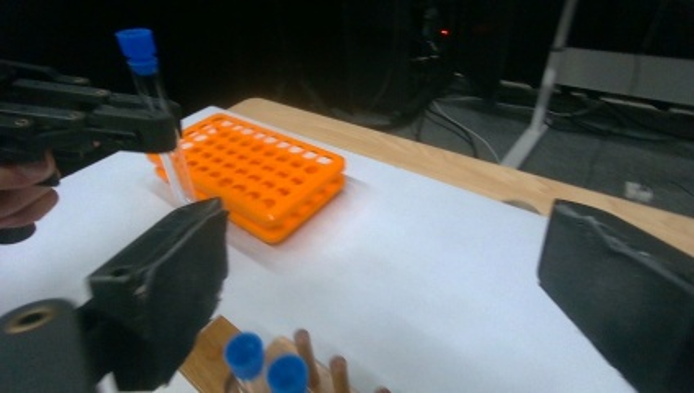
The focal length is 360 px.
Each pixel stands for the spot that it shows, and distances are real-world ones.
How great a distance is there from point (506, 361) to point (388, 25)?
1451 mm

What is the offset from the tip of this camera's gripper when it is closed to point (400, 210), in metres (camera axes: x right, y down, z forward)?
(0.051, 0.010, 0.287)

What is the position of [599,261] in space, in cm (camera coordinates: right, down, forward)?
(5.0, 1.3, 7.0)

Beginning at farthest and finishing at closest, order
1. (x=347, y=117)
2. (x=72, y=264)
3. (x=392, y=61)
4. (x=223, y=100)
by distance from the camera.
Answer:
(x=347, y=117) → (x=392, y=61) → (x=223, y=100) → (x=72, y=264)

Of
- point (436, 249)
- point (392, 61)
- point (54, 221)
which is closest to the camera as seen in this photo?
point (436, 249)

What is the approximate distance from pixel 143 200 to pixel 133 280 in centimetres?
45.6

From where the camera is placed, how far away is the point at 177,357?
2.67 inches

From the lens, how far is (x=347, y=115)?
5.719ft

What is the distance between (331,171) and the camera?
38.7 cm

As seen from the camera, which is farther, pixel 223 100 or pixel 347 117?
pixel 347 117

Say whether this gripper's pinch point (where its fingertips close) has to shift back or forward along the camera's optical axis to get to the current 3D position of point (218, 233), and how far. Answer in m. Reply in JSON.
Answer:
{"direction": "back", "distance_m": 0.030}

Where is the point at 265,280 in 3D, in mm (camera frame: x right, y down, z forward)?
(-76, 80, 338)

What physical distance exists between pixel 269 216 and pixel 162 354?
27.9 cm

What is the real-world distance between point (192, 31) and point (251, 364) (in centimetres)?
139.1

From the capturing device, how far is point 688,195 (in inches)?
49.59

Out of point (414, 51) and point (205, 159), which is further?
point (414, 51)

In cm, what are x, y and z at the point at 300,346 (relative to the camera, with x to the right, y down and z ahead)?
(-2.8, 9.0, 21.2)

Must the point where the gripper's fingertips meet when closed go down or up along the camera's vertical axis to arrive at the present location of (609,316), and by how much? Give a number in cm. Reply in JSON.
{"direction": "down", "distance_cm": 1.7}

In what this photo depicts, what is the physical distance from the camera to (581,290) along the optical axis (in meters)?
0.075

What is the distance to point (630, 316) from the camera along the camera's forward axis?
64 mm

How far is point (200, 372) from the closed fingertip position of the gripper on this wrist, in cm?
14.4

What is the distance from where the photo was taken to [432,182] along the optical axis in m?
0.432

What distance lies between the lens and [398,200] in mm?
412

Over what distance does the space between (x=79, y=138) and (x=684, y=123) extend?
2210mm

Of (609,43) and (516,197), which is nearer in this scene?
(516,197)

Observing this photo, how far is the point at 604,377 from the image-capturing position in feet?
0.813

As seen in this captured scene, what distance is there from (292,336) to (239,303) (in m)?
0.062
